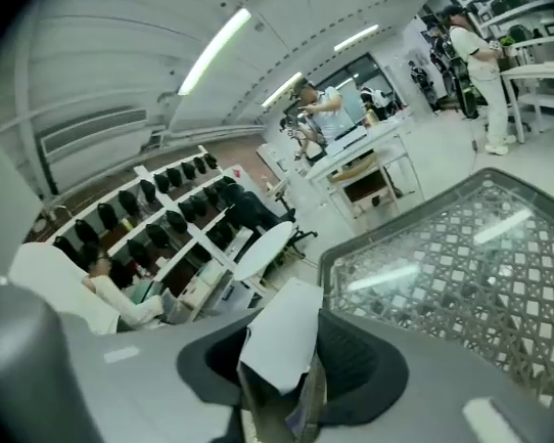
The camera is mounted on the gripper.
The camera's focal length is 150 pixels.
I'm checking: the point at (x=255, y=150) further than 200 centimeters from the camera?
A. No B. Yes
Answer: B.
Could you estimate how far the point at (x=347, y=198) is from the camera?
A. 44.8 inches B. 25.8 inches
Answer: A.
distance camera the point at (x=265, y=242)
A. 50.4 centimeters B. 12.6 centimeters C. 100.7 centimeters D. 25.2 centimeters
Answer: C.
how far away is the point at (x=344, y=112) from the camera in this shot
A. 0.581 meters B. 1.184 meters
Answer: B.
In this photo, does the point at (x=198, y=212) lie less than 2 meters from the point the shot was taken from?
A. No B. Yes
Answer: B.
